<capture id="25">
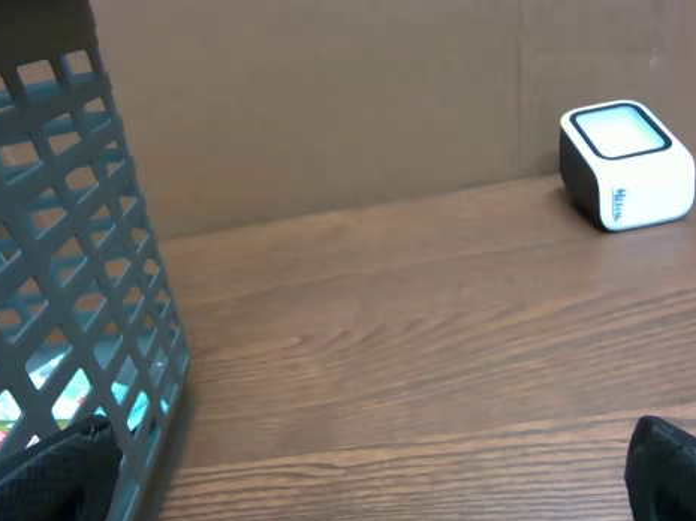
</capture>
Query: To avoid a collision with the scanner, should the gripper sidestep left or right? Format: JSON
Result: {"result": "left"}
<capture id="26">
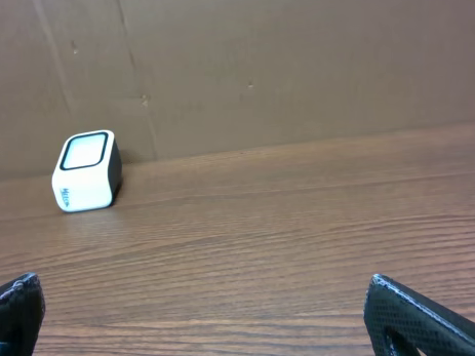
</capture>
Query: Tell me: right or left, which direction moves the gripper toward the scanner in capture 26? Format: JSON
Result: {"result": "left"}
